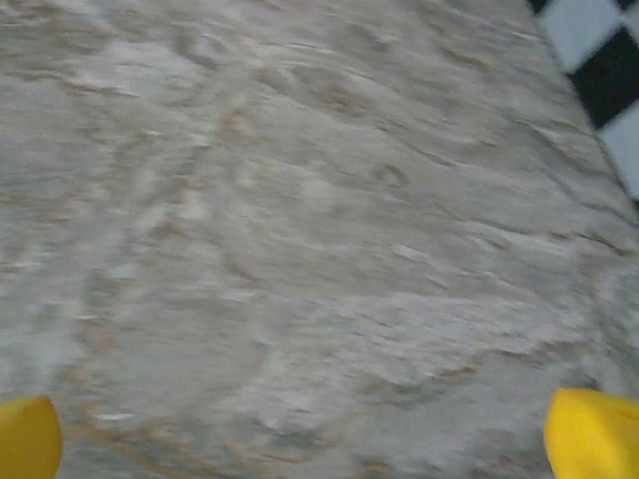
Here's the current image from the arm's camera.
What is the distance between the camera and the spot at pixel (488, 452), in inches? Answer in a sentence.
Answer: From the lens, the spot at pixel (488, 452) is about 7.4 in away.
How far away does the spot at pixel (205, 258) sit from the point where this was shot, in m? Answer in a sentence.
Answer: Measured from the camera, the spot at pixel (205, 258) is 0.188 m away.
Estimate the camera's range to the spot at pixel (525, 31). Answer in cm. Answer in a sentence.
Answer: From where the picture was taken, the spot at pixel (525, 31) is about 28.8 cm away.
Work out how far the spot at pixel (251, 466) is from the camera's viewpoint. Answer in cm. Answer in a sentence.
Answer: In camera coordinates, the spot at pixel (251, 466) has a depth of 16.4 cm.
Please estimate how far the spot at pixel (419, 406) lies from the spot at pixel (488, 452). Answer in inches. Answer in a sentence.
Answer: The distance of the spot at pixel (419, 406) from the spot at pixel (488, 452) is about 1.2 in.
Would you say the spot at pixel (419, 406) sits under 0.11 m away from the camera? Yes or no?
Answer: No
